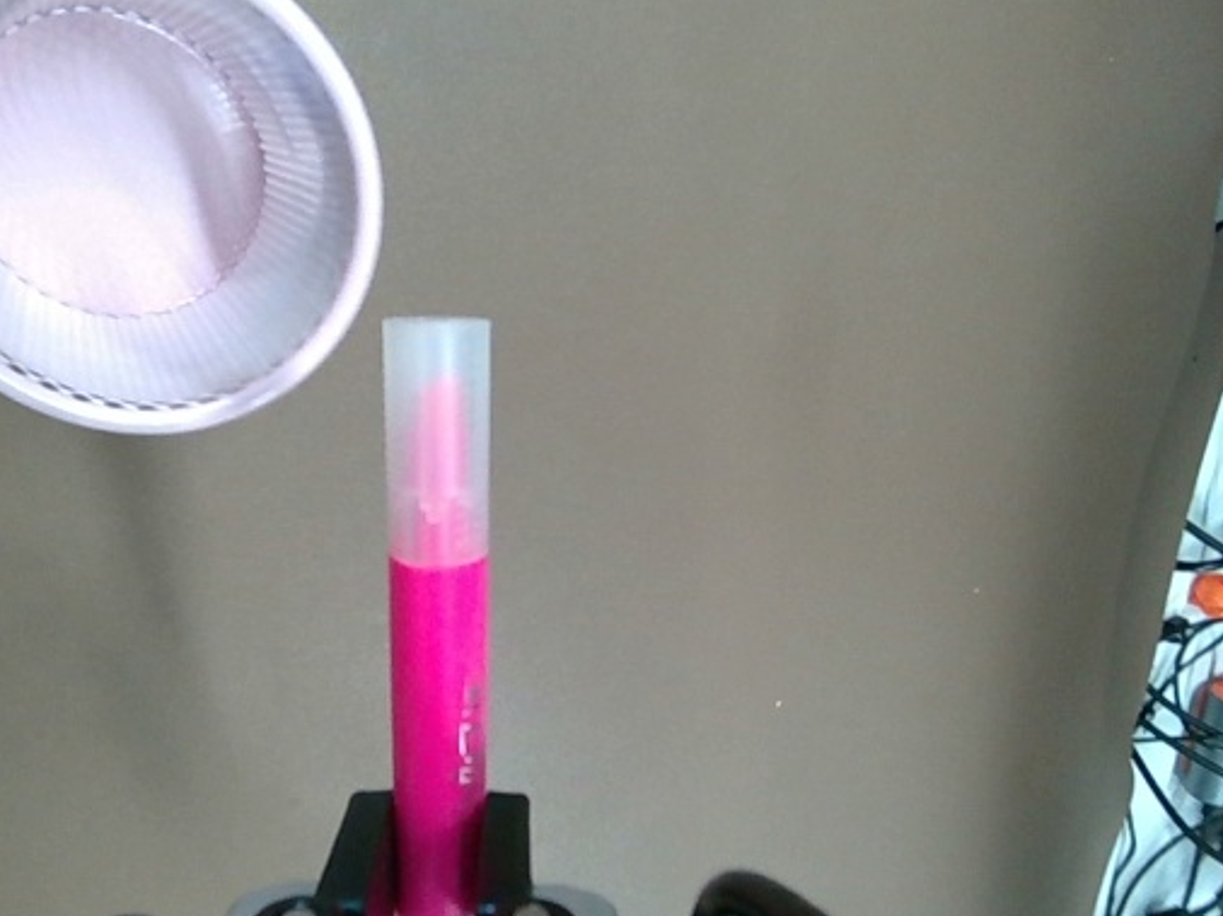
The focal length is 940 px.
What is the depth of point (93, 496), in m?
0.281
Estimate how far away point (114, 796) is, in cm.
31.9
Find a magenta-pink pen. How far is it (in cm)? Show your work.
Location: (436, 356)
Endpoints: (392, 702), (487, 702)
Size in the image = 487 − 392 = 95 px
True size ≈ 1.4 cm
Distance = focal length × true size / size in the image = 940 × 1.4 / 95 = 13.9 cm
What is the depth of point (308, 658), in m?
0.333
